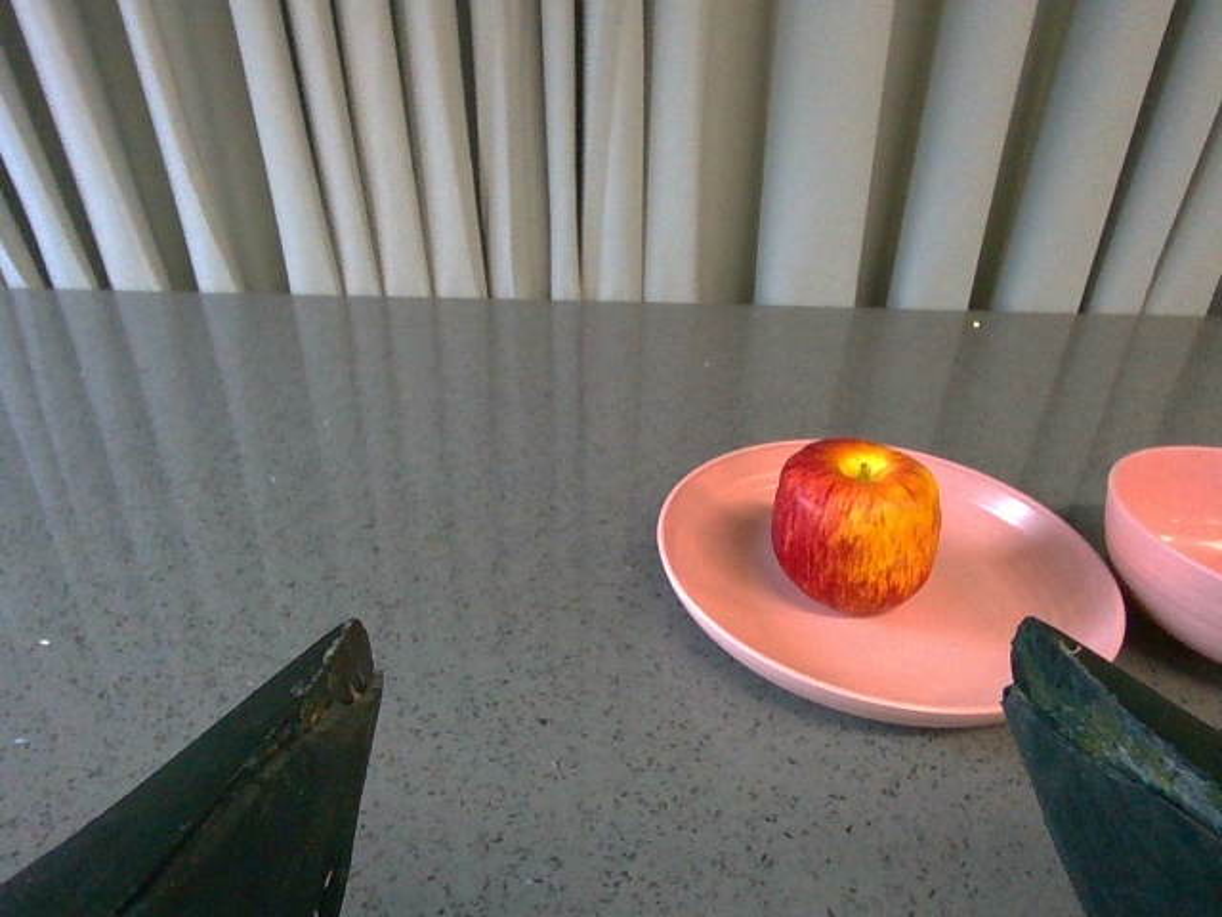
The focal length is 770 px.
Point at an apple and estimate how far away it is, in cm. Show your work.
Position in the image: (856, 526)
Opposite edges: (843, 613), (867, 442)
Apparent size = sqrt((867 - 843)^2 + (613 - 442)^2) = 173 px
Physical size: about 7.3 cm
Distance = focal length * physical size / apparent size = 770 * 7.3 / 173 = 32.5 cm
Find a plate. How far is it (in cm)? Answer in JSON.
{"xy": [955, 660], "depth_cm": 30.9}
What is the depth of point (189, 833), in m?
0.064
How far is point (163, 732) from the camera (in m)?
0.274
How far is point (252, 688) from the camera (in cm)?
29.4
